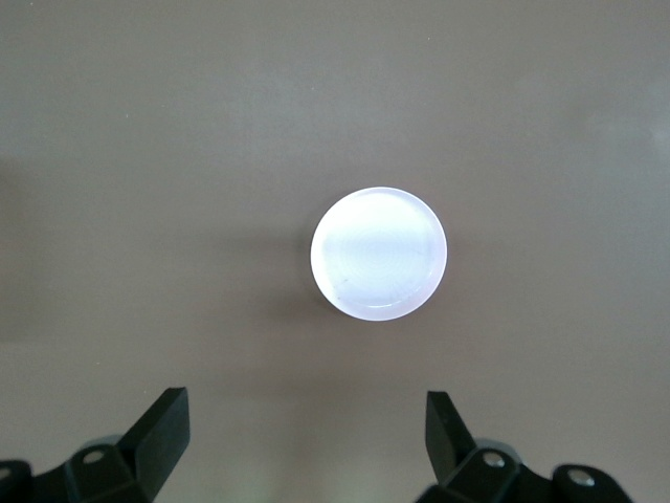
Guess how far the white plate at pixel [380, 241] is from the lens. Answer in centimeters. 55.6 centimeters.
In the left-right direction, how far is the white plate at pixel [380, 241] from the fingers? Answer in centimeters. Right: 7.3 centimeters.
up or down in the picture so the gripper points at the white plate at pixel [380, 241] Up.
